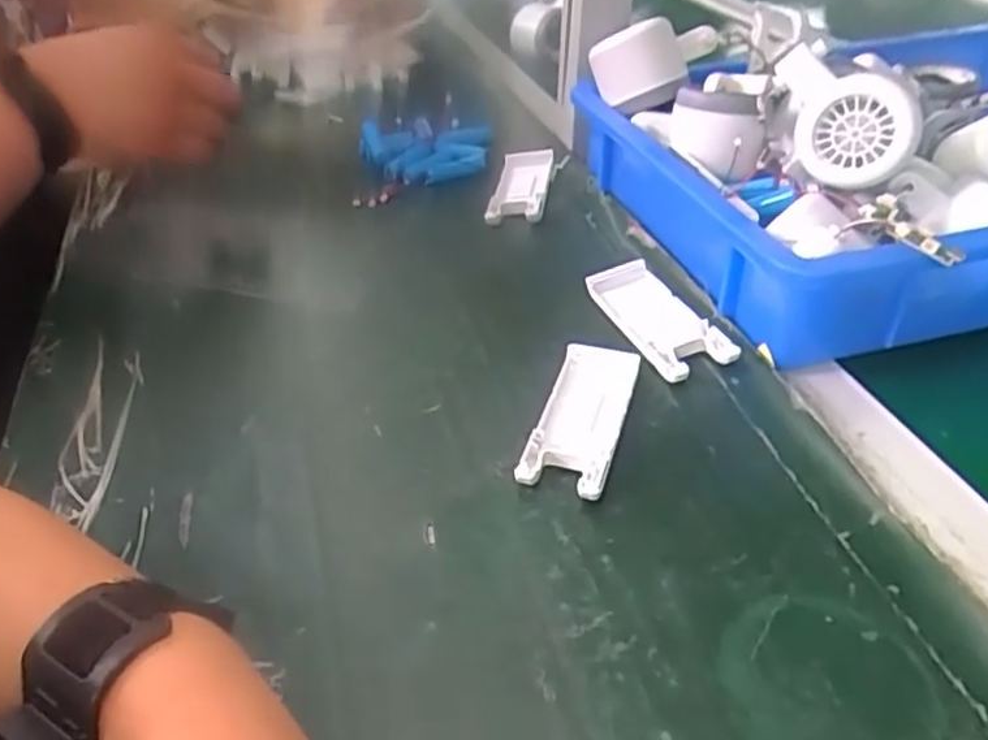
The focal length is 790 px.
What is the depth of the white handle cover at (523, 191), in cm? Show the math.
Opposite edges: (548, 148), (530, 222)
Physical size ≈ 5.8 cm
Size in pixels = √((548 − 530)² + (222 − 148)²) = 76 px
Distance from the camera = focal length × physical size / size in pixels = 790 × 5.8 / 76 = 60.3 cm
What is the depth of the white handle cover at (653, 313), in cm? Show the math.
Opposite edges: (621, 264), (722, 365)
Physical size ≈ 8.4 cm
Size in pixels = √((722 − 621)² + (365 − 264)²) = 143 px
Distance from the camera = focal length × physical size / size in pixels = 790 × 8.4 / 143 = 46.4 cm
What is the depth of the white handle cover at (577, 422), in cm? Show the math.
Opposite edges: (625, 351), (580, 498)
Physical size ≈ 7.8 cm
Size in pixels = √((625 − 580)² + (498 − 351)²) = 154 px
Distance from the camera = focal length × physical size / size in pixels = 790 × 7.8 / 154 = 40.0 cm
